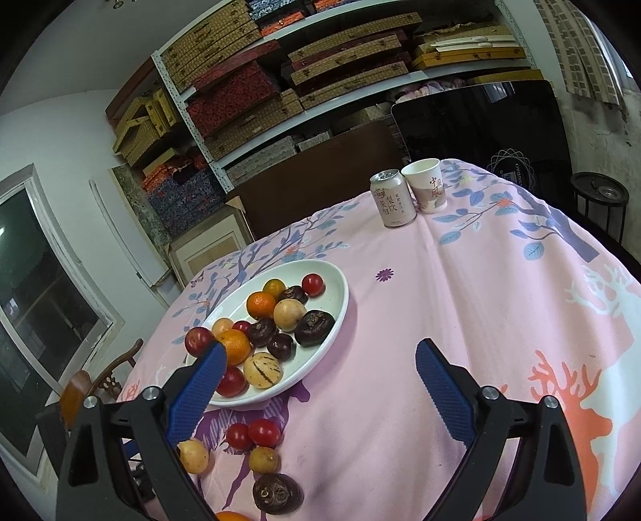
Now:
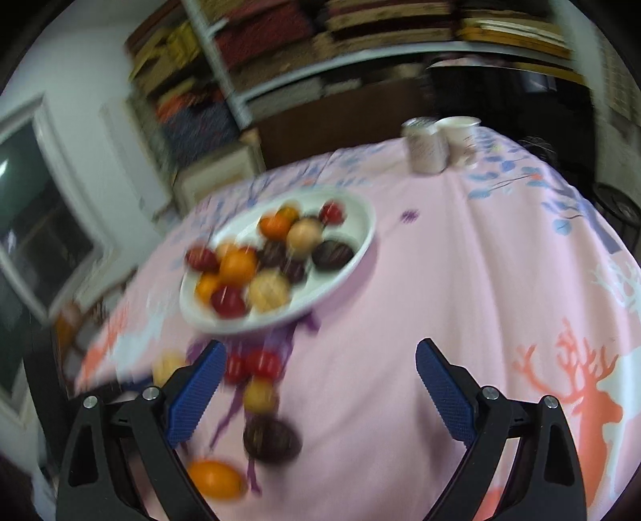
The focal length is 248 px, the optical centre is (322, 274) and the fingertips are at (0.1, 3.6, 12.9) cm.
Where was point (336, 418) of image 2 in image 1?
[330, 470]
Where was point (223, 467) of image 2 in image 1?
[238, 515]
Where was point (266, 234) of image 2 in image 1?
[255, 312]
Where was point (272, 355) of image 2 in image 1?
[271, 423]
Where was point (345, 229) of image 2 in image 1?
[325, 299]
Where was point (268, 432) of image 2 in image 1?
[272, 488]
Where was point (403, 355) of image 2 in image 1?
[385, 408]
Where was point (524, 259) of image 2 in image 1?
[495, 298]
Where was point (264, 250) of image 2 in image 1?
[255, 328]
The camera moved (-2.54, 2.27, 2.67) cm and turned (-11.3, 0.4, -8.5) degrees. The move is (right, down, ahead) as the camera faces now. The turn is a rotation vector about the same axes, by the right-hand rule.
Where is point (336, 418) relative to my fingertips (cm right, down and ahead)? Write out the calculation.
Same point in image 1: (330, 470)
Lens distortion: too large to triangulate
Estimated depth ≈ 15.3 cm
Right of the camera ≈ 1.0 cm
Down from the camera ≈ 10.2 cm
From the fingertips = (right, down, depth) − fingertips = (1.0, 10.2, 15.3) − (0.1, 3.6, 12.9) = (0.9, 6.6, 2.4) cm
Would the fingertips close on that exact spot? no
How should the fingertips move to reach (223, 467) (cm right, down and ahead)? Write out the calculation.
Same point in image 1: (238, 515)
Lens distortion: too large to triangulate
Estimated depth ≈ 12.2 cm
Right of the camera ≈ -6.9 cm
Down from the camera ≈ 13.4 cm
From the fingertips = (right, down, depth) − fingertips = (-6.9, 13.4, 12.2) − (0.1, 3.6, 12.9) = (-7.0, 9.8, -0.7) cm
Would the fingertips close on that exact spot? no
